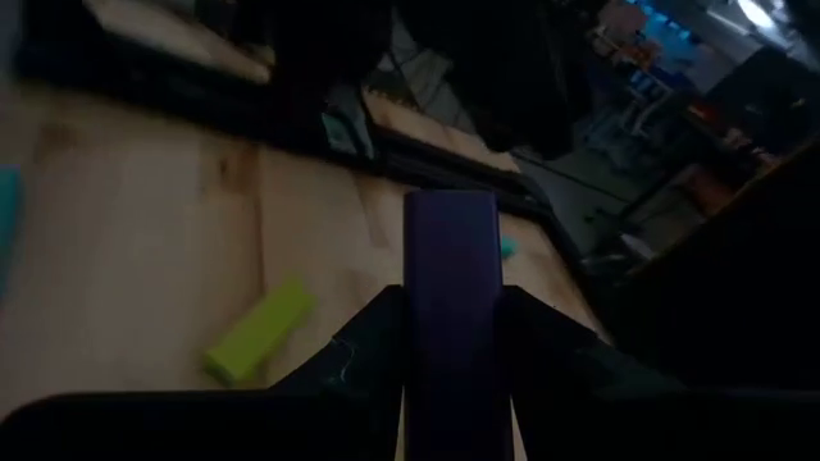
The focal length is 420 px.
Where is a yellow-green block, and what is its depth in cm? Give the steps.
Pixel: (258, 333)
Endpoints: (216, 377), (305, 290)
Size in pixels = √((305 − 216)² + (377 − 290)²) = 124 px
Physical size ≈ 7.7 cm
Depth = focal length × physical size / size in pixels = 420 × 7.7 / 124 = 26.1 cm
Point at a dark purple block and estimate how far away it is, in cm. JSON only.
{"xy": [456, 396], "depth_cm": 9.2}
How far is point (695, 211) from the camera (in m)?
3.031
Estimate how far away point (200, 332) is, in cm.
23.5
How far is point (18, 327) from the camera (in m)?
0.193
